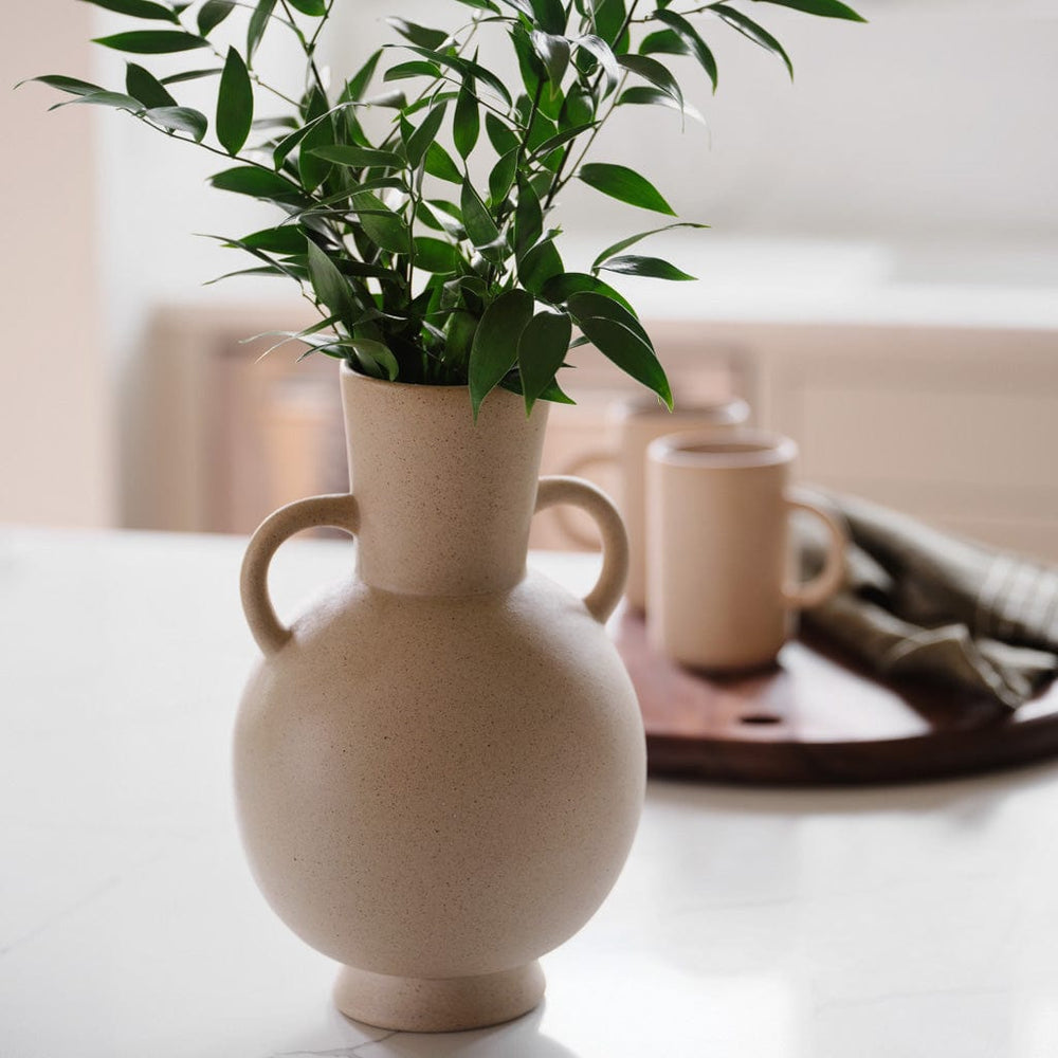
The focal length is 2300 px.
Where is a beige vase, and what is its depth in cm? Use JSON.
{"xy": [436, 722], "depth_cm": 83.6}
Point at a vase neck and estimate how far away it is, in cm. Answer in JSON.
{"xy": [441, 486], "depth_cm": 85.9}
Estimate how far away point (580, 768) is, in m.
0.850
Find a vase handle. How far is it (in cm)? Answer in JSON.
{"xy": [270, 546], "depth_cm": 87.5}
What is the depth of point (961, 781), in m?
1.168
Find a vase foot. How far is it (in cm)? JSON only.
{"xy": [438, 1000], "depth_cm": 89.4}
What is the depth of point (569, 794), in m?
0.848
